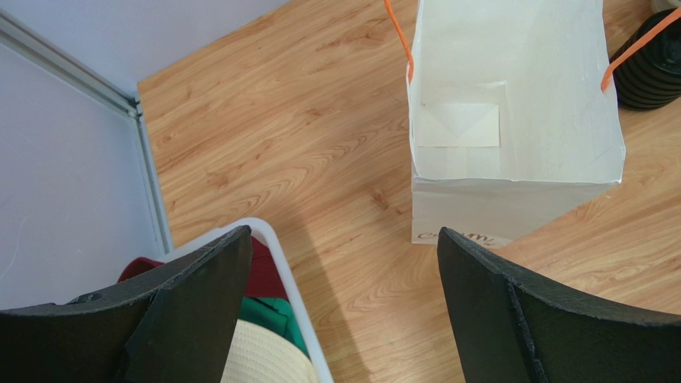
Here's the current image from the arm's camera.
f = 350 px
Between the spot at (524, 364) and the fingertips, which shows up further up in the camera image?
In the camera image, the fingertips appear further up.

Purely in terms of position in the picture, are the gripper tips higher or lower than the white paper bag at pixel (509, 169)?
The gripper tips are lower in the picture.

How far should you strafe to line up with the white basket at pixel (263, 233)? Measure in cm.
It comes to 9.5 centimeters to the left.

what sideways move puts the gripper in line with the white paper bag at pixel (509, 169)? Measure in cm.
Roughly 21.9 centimeters to the right for the white paper bag at pixel (509, 169).

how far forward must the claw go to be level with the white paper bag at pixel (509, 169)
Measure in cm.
The white paper bag at pixel (509, 169) is 24.3 centimeters ahead.

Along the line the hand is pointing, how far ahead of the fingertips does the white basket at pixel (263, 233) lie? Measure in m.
That'd be 0.139 meters.

